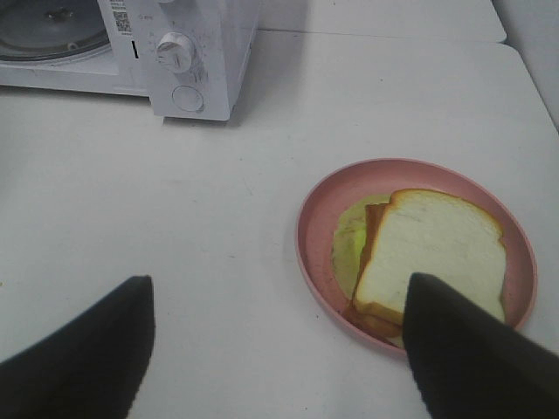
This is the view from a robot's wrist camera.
**Question:** The pink plate at (341, 189) is the destination. Which way should the microwave at (179, 52) be pushed: left or right?
**Answer:** right

**Question:** The direction from the pink plate at (341, 189) to the round button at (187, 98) in the image: down or up?
**Answer:** up

**Question:** Horizontally in the photo, is the path from the round button to the pink plate at (341, 189) to the right or to the left?
**Answer:** right

**Question:** For grasp planning: is the width of the round button less than 20 millimeters? Yes or no?
**Answer:** no

**Question:** Is the microwave at (179, 52) down or up from the pink plate at (341, 189) as it appears in the image?
**Answer:** up

